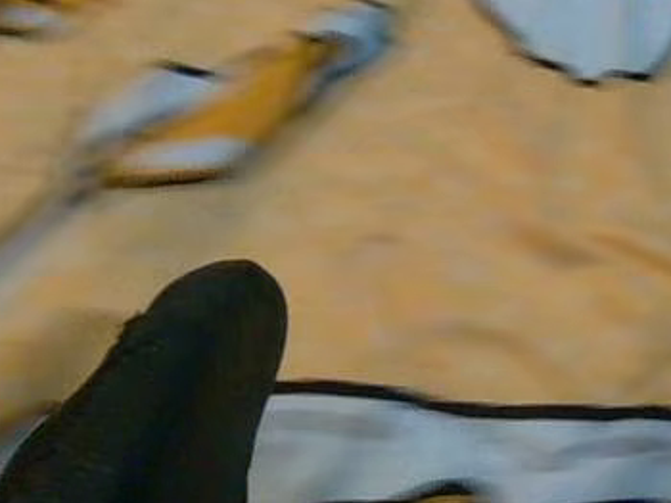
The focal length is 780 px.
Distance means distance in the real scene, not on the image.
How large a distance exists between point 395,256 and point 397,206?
27 millimetres

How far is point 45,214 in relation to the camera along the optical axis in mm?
360

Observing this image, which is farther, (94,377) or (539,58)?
(539,58)

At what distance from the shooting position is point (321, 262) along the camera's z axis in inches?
13.54

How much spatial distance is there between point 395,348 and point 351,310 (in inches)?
0.99

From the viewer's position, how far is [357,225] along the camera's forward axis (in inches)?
13.89

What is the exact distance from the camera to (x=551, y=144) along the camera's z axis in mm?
365

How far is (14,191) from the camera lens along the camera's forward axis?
373mm

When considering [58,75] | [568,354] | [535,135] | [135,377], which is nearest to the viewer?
[135,377]

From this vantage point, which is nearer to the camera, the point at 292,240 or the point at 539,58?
the point at 292,240

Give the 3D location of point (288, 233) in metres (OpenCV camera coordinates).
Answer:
(-0.020, -0.008, 0.352)

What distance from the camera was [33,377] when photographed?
31.6 cm

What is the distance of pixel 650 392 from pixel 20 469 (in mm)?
280

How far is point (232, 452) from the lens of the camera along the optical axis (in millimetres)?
82

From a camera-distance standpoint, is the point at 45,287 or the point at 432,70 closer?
the point at 45,287

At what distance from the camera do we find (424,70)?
0.412 metres

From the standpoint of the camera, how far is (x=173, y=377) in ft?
0.244

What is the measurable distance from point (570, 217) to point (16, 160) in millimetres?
258

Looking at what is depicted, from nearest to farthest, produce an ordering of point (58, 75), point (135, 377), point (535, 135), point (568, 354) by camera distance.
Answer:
point (135, 377) < point (568, 354) < point (535, 135) < point (58, 75)

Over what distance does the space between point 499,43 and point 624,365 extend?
197mm

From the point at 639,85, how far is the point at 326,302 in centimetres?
19.7

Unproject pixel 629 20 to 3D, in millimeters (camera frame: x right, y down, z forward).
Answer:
(164, -129, 420)

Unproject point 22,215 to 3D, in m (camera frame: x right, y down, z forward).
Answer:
(-0.136, -0.015, 0.362)
